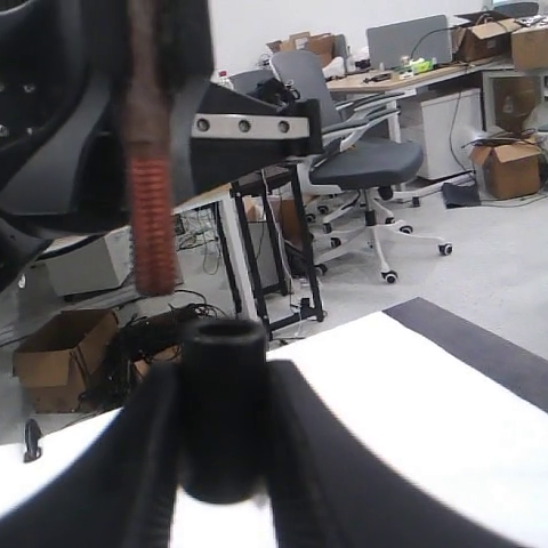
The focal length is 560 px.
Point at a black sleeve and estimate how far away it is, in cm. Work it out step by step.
Location: (220, 435)
Edge pixels: (223, 317), (223, 504)
Size in pixels = 504 - 317 = 187 px
True size ≈ 3.5 cm
Depth = focal length · true size / size in pixels = 560 · 3.5 / 187 = 10.5 cm
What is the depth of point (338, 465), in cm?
7.8
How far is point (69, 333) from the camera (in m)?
2.361
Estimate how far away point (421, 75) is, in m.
3.414
